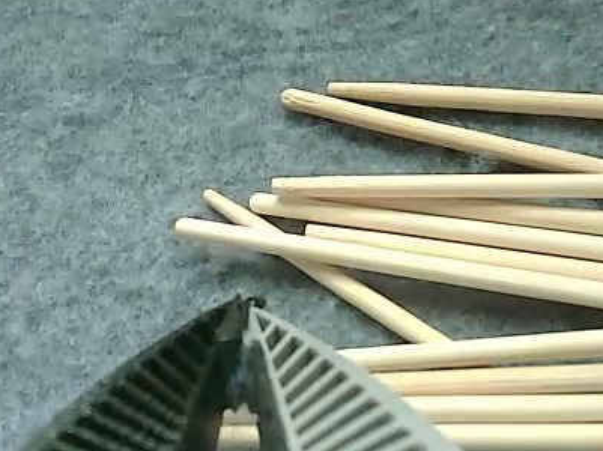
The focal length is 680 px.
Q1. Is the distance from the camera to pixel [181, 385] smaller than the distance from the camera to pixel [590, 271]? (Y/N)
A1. Y

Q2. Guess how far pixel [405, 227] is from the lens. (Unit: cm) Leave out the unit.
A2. 16.6

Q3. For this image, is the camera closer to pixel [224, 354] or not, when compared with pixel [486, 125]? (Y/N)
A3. Y

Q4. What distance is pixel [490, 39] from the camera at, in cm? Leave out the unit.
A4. 18.0

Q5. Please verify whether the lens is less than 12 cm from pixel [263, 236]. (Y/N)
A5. N

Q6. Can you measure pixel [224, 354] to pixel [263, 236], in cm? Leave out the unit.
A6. 5.1

